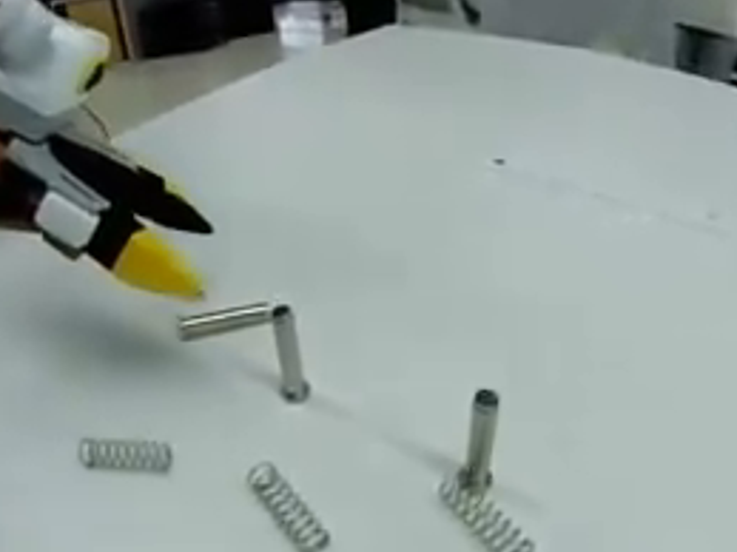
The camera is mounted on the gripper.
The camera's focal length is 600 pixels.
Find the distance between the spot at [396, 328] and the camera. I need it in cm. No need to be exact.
38 centimetres.
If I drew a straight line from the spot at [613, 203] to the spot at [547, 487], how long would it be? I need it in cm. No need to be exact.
32 centimetres.
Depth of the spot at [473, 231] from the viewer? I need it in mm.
471 millimetres.
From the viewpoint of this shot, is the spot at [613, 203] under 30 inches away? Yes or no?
Yes.
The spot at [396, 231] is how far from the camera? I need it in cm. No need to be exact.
48 centimetres.
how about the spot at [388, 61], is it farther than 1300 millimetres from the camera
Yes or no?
No.
